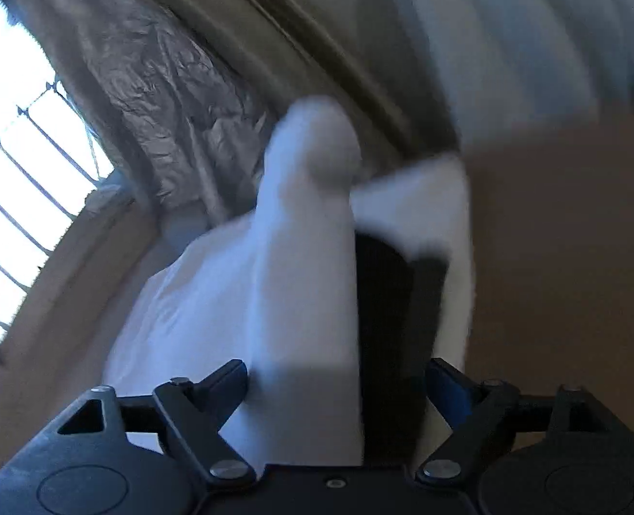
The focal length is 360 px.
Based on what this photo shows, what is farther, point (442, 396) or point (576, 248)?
point (576, 248)

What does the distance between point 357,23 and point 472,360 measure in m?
0.95

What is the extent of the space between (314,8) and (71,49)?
69.4 cm

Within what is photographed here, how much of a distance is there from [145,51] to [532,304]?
89.1cm

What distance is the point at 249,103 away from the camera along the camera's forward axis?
775 mm

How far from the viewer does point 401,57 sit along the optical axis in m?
0.88

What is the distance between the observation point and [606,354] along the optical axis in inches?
6.33

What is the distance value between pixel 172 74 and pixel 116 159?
0.24 metres

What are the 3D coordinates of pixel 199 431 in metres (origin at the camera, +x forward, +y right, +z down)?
(0.068, -0.026, 0.037)

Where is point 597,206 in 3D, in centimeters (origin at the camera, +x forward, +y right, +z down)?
(22.5, 22.5, -4.7)

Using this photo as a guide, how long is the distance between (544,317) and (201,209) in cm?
79.6

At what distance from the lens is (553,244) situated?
9.36 inches

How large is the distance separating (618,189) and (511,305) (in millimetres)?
141

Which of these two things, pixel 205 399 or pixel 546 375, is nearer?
pixel 205 399

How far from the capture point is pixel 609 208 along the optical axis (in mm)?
214

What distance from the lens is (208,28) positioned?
0.69 metres

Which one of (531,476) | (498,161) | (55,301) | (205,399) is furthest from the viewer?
(55,301)

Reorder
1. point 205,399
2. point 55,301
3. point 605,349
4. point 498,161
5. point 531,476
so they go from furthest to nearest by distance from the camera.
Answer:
point 55,301
point 498,161
point 605,349
point 205,399
point 531,476

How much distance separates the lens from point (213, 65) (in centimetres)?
72.1

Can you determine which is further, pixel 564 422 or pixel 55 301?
pixel 55 301

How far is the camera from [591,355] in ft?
0.55

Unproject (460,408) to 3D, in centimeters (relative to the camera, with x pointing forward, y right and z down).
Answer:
(9.4, 4.2, 4.4)

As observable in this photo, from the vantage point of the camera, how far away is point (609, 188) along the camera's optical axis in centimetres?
22.2
